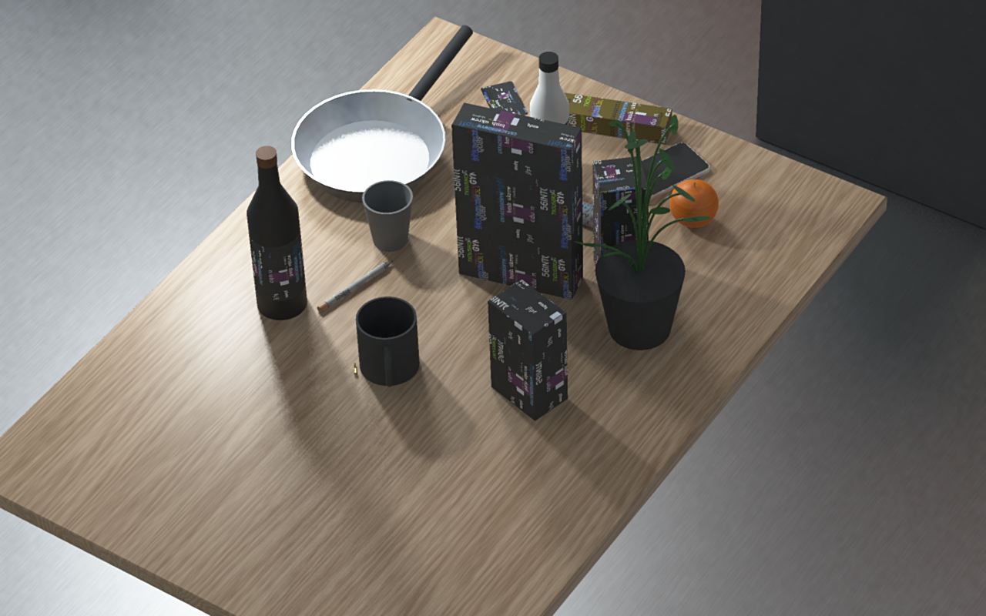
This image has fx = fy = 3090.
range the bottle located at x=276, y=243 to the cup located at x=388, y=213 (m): 0.22
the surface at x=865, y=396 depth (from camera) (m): 5.67
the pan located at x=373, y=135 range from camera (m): 4.89
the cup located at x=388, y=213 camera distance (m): 4.64
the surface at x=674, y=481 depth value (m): 5.54
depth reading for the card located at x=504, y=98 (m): 4.95
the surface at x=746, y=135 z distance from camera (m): 6.20
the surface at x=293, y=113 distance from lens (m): 6.28
